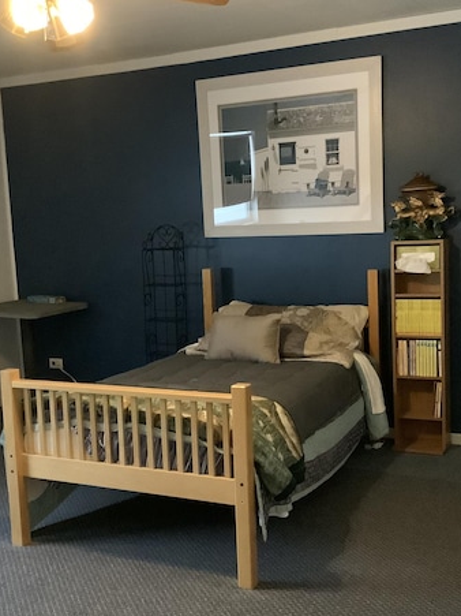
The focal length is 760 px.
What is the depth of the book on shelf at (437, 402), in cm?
403.9
